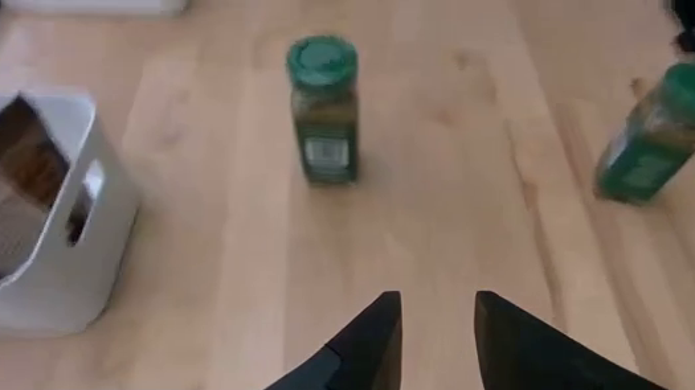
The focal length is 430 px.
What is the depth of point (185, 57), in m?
0.409
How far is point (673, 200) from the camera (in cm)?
35.8
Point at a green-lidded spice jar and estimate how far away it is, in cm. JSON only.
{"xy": [323, 54], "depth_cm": 26.1}
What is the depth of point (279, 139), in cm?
36.5
